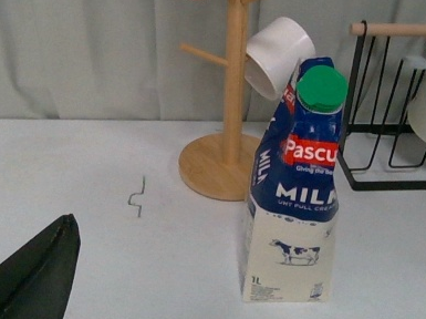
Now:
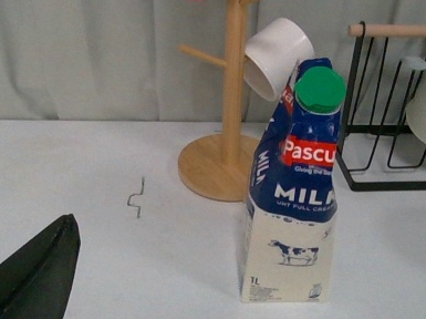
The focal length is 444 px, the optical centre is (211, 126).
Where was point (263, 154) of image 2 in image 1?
[265, 153]
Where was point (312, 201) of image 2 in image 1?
[314, 200]
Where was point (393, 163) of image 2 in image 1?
[394, 162]
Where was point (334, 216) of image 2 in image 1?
[336, 216]
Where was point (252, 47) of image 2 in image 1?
[254, 46]
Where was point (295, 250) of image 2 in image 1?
[297, 250]
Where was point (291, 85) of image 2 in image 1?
[293, 84]
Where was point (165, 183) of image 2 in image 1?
[166, 182]
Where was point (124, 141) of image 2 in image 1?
[125, 140]
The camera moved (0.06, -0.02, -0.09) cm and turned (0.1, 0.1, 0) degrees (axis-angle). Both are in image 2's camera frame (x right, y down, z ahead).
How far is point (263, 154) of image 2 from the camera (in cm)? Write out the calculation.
Same point in image 1: (265, 153)
Lens distortion: small
With the camera's turn undone = (265, 153) rotated by (-0.1, -0.1, 0) degrees = (264, 154)
Parallax in x = 264 - 263 = 1 px, too small to triangulate
Depth ≈ 35.9 cm
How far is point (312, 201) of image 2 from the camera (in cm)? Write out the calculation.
Same point in image 1: (314, 200)
Lens distortion: small
With the camera's turn undone = (314, 200) rotated by (-0.1, -0.1, 0) degrees = (313, 201)
Parallax in x = 313 - 312 = 1 px, too small to triangulate
Depth ≈ 30.2 cm
